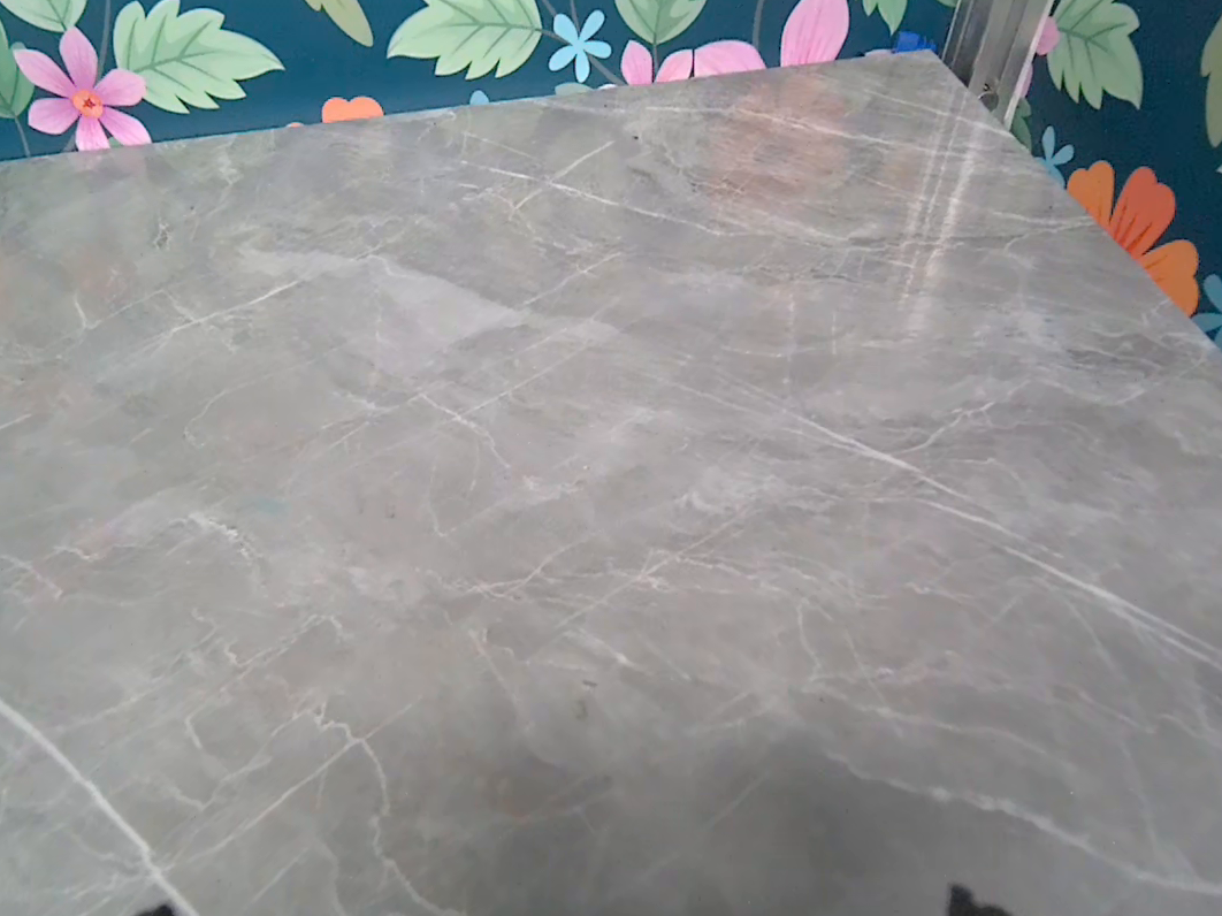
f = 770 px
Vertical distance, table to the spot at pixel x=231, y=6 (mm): 40
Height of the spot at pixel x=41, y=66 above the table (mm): 24
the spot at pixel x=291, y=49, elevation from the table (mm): 19
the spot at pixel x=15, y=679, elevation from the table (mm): 0
